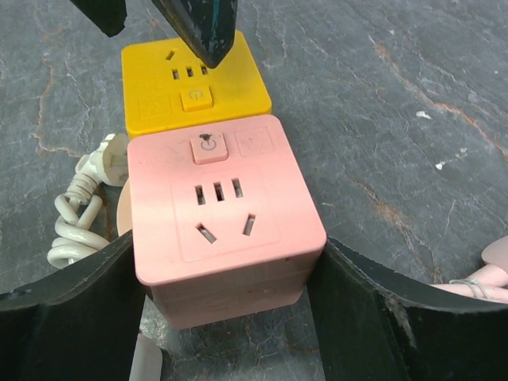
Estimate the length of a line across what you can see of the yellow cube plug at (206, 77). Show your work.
Physical size ≈ 5.8 cm
Edges: (123, 93), (257, 68)
Size in the image = √((257 - 123)² + (93 - 68)²) = 136 px
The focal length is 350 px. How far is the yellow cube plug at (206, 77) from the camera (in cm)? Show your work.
Depth = focal length · physical size / size in the image = 350 · 5.8 / 136 = 14.9 cm
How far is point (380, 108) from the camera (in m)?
0.260
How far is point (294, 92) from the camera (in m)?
0.270
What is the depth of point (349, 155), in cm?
23.5
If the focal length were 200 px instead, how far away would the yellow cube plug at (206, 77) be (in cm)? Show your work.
Depth = focal length · physical size / size in the image = 200 · 5.8 / 136 = 8.5 cm
